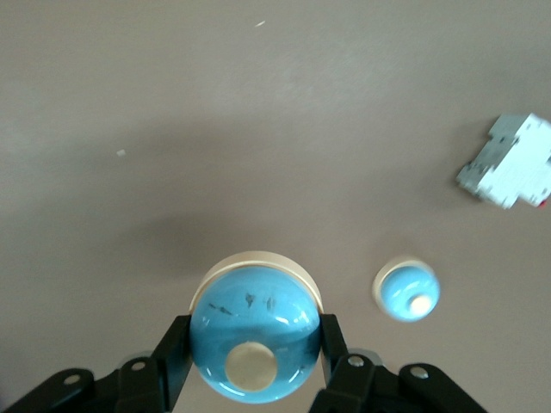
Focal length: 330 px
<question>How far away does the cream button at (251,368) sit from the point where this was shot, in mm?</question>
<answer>124 mm from the camera.</answer>
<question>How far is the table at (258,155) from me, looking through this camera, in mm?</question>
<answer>Roughly 312 mm from the viewpoint.</answer>
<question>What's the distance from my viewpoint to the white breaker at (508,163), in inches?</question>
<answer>I'd estimate 11.7 in.</answer>
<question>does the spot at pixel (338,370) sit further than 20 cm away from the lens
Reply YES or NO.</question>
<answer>NO</answer>
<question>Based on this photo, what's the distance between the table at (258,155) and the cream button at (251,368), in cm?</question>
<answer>That's roughly 21.8 cm.</answer>
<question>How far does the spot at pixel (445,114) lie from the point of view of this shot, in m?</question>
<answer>0.315 m, roughly.</answer>
